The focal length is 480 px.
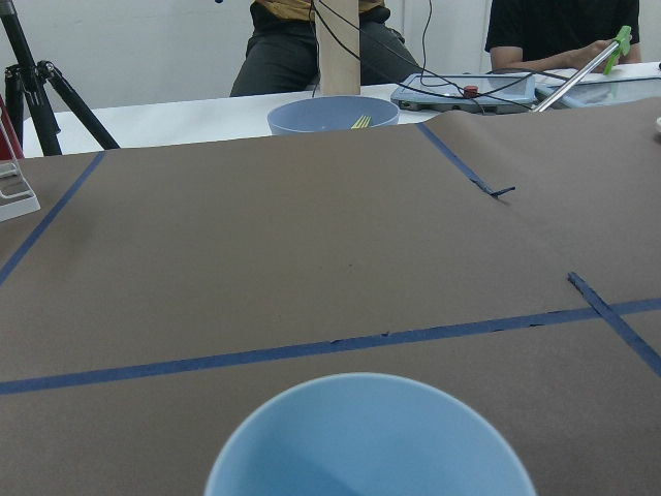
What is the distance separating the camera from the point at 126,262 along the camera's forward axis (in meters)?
0.37

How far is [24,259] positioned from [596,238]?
0.45m

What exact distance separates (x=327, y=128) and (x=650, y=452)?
650mm

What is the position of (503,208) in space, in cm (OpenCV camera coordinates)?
(14.9, -3.7, 41.4)

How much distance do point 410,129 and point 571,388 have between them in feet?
1.40

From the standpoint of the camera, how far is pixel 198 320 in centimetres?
30.6

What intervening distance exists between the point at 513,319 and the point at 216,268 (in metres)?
0.21

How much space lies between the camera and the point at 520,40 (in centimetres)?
150.0

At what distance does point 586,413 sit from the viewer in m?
0.23

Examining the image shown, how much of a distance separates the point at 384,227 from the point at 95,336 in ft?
0.74

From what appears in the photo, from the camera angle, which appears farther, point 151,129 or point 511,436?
point 151,129

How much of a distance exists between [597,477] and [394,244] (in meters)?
0.21

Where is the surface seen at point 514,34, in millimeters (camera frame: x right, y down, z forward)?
(573, -675, 1496)

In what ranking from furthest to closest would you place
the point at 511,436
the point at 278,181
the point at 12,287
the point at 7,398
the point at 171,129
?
the point at 171,129
the point at 278,181
the point at 12,287
the point at 7,398
the point at 511,436

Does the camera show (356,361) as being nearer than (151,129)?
Yes

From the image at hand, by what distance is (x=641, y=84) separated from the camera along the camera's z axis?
1024mm

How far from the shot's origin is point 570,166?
0.48 metres

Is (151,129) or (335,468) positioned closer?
(335,468)

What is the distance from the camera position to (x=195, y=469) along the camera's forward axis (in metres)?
0.22

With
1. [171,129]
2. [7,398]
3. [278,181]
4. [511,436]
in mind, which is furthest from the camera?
[171,129]

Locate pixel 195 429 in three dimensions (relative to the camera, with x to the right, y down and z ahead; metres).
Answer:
(-0.066, 0.087, 0.235)

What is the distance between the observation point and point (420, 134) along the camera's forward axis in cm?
58.8

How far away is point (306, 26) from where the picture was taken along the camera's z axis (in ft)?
4.69
